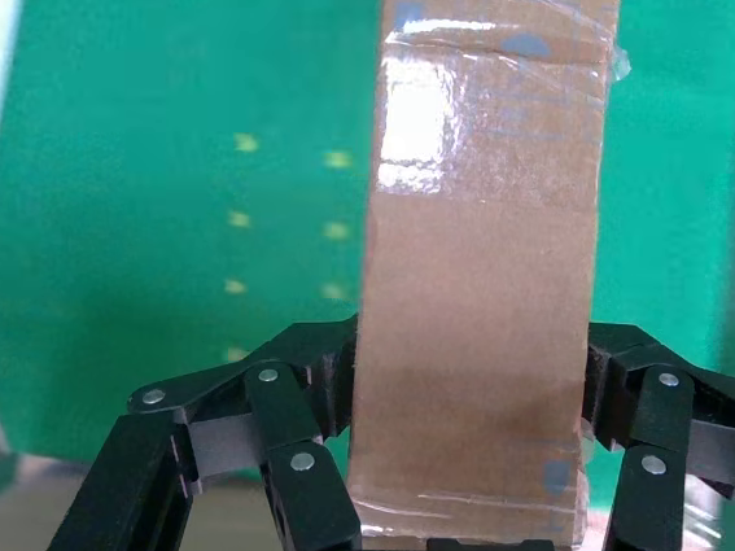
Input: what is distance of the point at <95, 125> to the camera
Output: 0.433 meters
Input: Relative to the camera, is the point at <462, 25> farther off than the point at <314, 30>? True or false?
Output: False
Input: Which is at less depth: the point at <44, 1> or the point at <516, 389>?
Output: The point at <516, 389>
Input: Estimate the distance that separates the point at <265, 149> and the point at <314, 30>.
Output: 0.099 meters
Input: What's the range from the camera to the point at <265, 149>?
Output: 0.429 meters
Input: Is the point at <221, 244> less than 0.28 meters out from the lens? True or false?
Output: False
